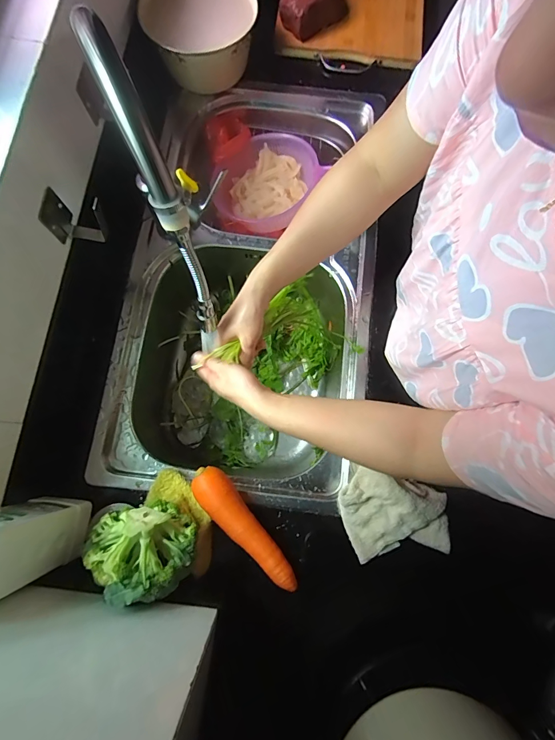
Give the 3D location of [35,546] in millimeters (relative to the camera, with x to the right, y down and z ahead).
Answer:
(-281, 204, 420)

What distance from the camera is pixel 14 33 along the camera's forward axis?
45.4 centimetres

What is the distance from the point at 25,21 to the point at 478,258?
2.016 feet

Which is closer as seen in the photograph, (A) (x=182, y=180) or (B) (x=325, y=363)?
(A) (x=182, y=180)

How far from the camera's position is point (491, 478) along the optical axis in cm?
28.7

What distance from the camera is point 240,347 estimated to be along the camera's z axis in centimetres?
50.7

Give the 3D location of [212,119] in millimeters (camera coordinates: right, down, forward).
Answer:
(-130, -497, 718)

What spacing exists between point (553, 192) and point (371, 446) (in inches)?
10.43

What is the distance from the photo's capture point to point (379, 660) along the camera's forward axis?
46.3 cm

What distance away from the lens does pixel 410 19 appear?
0.753 metres

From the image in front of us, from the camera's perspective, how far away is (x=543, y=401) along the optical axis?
0.226 m

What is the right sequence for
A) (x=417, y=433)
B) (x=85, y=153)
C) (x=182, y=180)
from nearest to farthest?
(x=182, y=180), (x=417, y=433), (x=85, y=153)

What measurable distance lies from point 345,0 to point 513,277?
0.856 metres

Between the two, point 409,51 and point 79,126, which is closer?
point 79,126

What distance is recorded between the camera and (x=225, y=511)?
0.493m

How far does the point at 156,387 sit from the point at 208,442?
189mm

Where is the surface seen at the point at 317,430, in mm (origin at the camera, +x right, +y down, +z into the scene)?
(47, 72, 426)

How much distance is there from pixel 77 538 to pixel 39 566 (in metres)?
0.064

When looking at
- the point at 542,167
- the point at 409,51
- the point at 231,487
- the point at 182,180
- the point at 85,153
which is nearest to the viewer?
the point at 542,167

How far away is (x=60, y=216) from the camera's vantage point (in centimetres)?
51.4

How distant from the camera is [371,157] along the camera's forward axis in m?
0.402

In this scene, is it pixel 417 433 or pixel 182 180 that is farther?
pixel 417 433

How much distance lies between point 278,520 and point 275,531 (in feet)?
0.051
